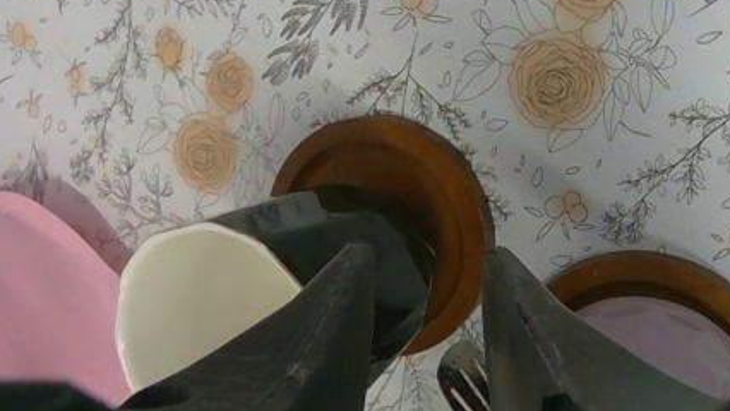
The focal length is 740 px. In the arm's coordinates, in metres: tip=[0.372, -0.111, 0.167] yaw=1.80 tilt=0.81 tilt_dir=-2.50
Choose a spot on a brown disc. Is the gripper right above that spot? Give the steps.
Brown disc: pixel (657, 276)
Going straight down, the gripper lands at: (589, 161)
Error right in the picture ~ 0.029 m
Error up in the picture ~ -0.042 m
Picture right, in the arm's axes = (cos(yaw), sin(yaw)) = (cos(1.80), sin(1.80)) = (-0.227, 0.974)
Picture up, in the arm's axes = (-sin(yaw), cos(yaw)) = (-0.974, -0.227)
Move = error right * picture right + error up * picture up = 0.029 * (-0.227, 0.974) + (-0.042) * (-0.974, -0.227) = (0.034, 0.038) m
New position = tip + move = (0.372, -0.111) + (0.034, 0.038) = (0.406, -0.073) m
Distance to move = sqrt(0.034**2 + 0.038**2) = 0.051 m
Lined up (within 0.02 m)? 0.051 >= 0.02, so no
